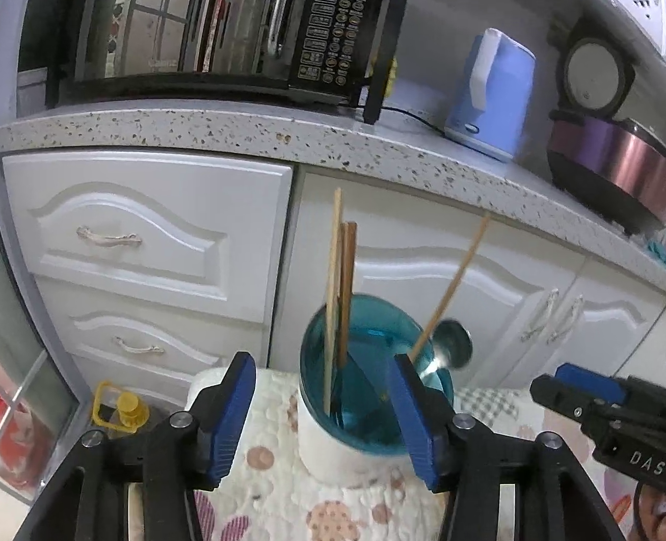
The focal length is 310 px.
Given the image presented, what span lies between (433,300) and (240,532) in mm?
351

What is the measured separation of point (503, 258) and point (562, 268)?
0.385 feet

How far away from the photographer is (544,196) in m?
0.300

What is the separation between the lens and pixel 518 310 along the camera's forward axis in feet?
1.373

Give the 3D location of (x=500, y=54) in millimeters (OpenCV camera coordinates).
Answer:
(300, -385, 399)

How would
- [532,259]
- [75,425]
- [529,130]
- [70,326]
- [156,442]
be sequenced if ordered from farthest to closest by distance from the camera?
[529,130] → [75,425] → [70,326] → [532,259] → [156,442]

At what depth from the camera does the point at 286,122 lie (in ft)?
0.863

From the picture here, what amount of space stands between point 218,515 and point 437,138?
0.587 meters

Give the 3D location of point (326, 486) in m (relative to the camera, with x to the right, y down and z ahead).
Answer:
(-0.004, 0.195, 0.237)

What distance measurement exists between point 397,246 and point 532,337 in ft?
1.045

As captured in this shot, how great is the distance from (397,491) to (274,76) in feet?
1.563

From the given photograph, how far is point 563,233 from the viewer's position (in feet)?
1.053

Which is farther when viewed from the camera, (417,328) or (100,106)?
(100,106)

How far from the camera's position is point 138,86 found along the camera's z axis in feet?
1.058

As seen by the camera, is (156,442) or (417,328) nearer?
(156,442)

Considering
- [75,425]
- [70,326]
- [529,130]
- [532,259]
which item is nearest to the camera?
[532,259]

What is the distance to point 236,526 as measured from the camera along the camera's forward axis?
0.604 ft

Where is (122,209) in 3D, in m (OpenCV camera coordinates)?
(-0.245, -0.075, 0.303)

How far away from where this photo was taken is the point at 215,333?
1.382ft

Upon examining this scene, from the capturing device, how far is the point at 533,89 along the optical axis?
56.1cm

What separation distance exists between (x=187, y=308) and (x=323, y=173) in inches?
9.78

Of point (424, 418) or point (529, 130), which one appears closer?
point (424, 418)

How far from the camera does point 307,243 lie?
35.8 cm
